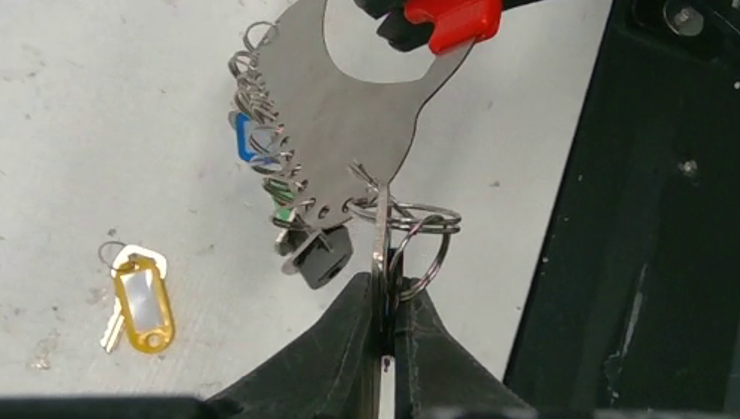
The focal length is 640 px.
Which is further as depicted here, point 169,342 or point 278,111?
point 169,342

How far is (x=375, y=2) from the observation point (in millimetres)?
196

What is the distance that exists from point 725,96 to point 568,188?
13.9 cm

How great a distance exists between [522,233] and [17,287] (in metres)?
0.269

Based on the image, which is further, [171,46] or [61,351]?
[171,46]

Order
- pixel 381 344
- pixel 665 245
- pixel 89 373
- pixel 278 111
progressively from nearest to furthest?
pixel 381 344 < pixel 278 111 < pixel 89 373 < pixel 665 245

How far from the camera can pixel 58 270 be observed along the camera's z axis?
331mm

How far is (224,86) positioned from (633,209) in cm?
25.4

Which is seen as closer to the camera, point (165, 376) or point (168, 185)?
point (165, 376)

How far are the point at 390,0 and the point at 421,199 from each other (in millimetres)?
185

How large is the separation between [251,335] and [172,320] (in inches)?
1.57

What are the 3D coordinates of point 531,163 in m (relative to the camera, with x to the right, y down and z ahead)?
(0.098, -0.028, 0.384)

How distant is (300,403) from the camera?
77 mm

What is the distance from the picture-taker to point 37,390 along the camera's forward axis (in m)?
0.317

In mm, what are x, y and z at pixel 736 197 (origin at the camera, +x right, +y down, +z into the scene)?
(237, -8, 399)

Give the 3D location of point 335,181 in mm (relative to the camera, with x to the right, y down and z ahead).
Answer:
(-10, -8, 190)

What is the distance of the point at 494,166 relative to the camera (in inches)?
14.96

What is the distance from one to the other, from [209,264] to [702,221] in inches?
11.74

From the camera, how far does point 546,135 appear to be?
0.390 metres

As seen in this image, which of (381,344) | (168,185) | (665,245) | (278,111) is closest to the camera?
(381,344)

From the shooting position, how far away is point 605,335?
1.196ft

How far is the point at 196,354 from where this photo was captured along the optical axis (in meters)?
0.331

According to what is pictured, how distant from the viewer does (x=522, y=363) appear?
0.354 m
